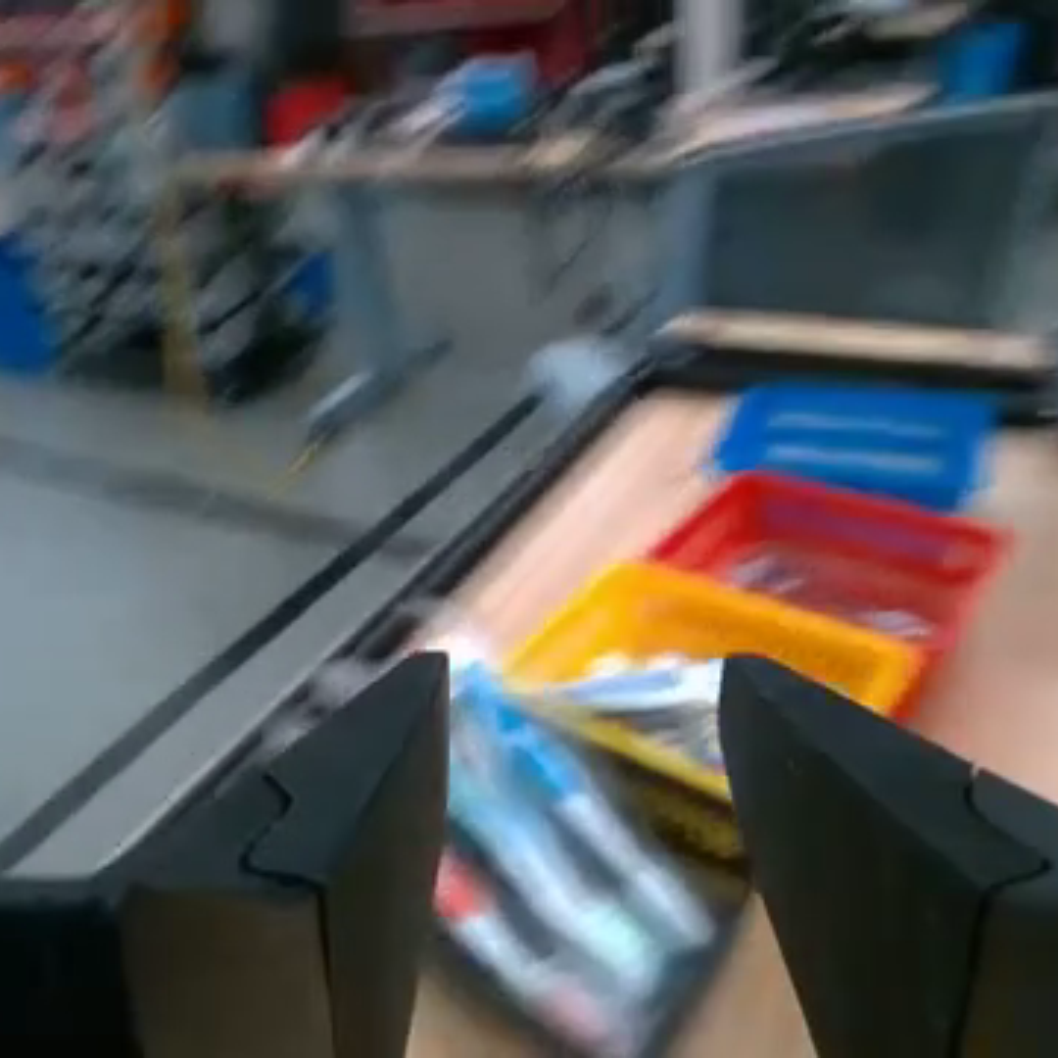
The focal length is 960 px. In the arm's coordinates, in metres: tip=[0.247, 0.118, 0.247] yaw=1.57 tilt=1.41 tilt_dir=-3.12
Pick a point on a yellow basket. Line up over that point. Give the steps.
Yellow basket: at (650, 612)
Where the gripper would land: below the picture
Gap right in the picture: about 0.043 m
Gap up in the picture: about 0.322 m
Picture right, in the arm's axes = (cos(yaw), sin(yaw)) = (cos(1.57), sin(1.57)) = (0.001, 1.000)
Picture up, in the arm's axes = (-sin(yaw), cos(yaw)) = (-1.000, 0.001)
Move = gap right * picture right + gap up * picture up = 0.043 * (0.001, 1.000) + 0.322 * (-1.000, 0.001) = (-0.322, 0.043) m
Goal = tip + move = (0.247, 0.118) + (-0.322, 0.043) = (-0.075, 0.161) m
Length of the move = sqrt((-0.322)^2 + 0.043^2) = 0.325 m
Already lined up (within 0.02 m)? 0.325 >= 0.02, so no
